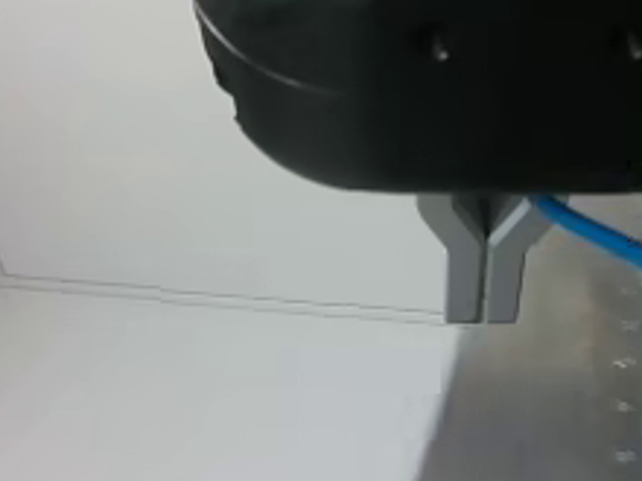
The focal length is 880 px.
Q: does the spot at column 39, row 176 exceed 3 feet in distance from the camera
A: yes
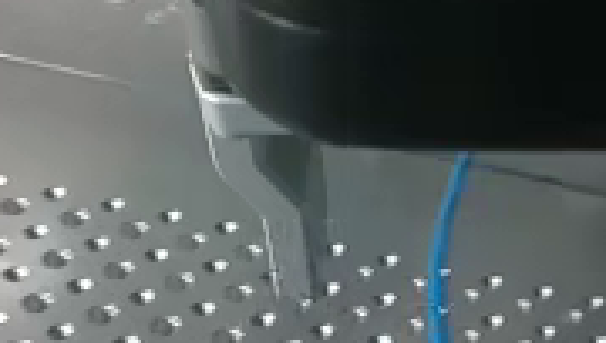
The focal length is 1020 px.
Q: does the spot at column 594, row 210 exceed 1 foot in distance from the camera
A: yes
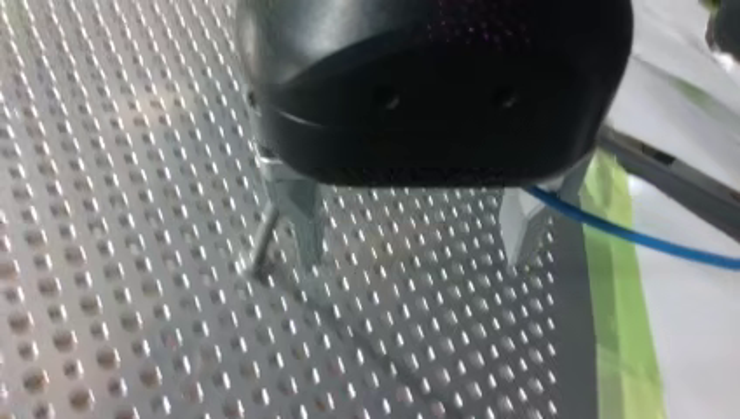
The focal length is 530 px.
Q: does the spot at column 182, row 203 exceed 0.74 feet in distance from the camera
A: yes
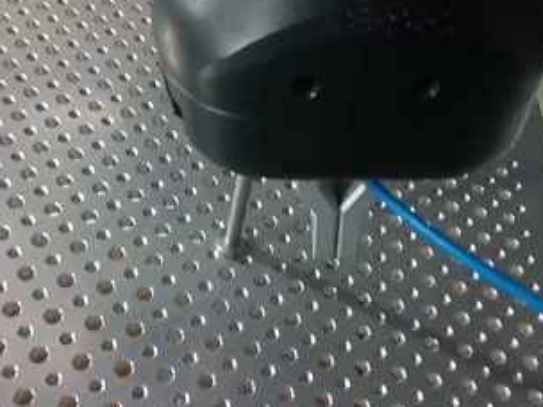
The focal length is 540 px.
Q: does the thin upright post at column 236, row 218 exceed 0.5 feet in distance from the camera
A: yes
